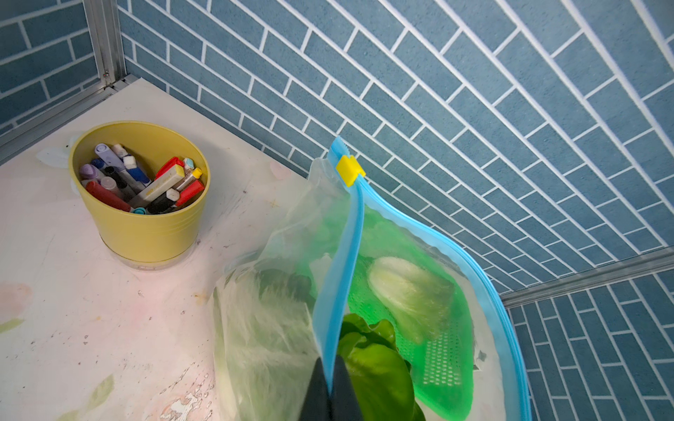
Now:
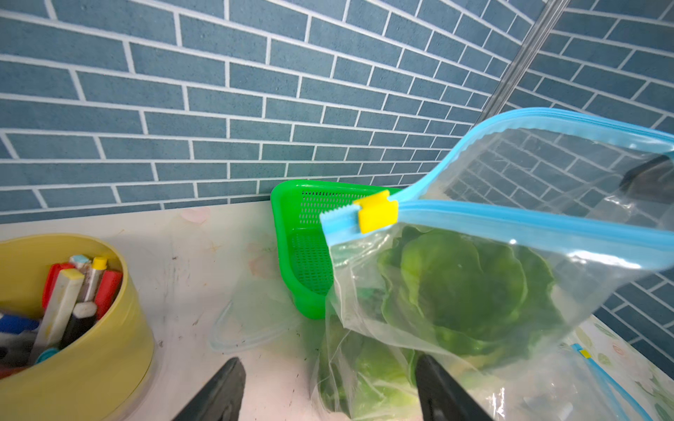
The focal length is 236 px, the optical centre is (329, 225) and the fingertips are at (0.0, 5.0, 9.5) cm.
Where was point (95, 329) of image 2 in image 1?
[172, 215]
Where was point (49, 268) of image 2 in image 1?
[171, 157]
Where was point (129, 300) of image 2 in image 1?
[197, 208]
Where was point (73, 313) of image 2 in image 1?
[166, 192]
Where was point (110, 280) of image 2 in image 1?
[196, 187]
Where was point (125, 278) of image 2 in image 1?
[204, 193]
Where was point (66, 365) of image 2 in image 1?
[146, 223]
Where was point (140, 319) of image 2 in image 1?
[197, 219]
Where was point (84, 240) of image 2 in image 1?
[198, 153]
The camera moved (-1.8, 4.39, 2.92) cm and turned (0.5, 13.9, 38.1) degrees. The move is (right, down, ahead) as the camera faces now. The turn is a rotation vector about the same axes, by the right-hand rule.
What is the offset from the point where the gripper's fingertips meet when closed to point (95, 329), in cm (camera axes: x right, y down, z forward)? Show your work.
Match in image 1: (172, 215)
Lens distortion: small, but non-square pixels can throw off triangulation
Depth by eye ≈ 15.6 cm
Right of the camera ≈ -15.5 cm
Down from the camera ≈ 6.4 cm
From the fingertips = (right, down, depth) − fingertips = (-15.5, 6.4, 15.6) − (0.0, 5.0, 9.5) = (-15.5, 1.4, 6.1) cm
If I closed now, would that point be between the fingertips? no
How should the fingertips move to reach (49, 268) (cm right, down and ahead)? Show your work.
Match in image 1: (171, 157)
Lens distortion: small, but non-square pixels can throw off triangulation
Depth by eye ≈ 19.9 cm
Right of the camera ≈ -23.7 cm
Down from the camera ≈ 3.3 cm
From the fingertips = (right, down, depth) − fingertips = (-23.7, 3.3, 19.9) − (0.0, 5.0, 9.5) = (-23.7, -1.7, 10.4) cm
If I closed now, would that point be between the fingertips? no
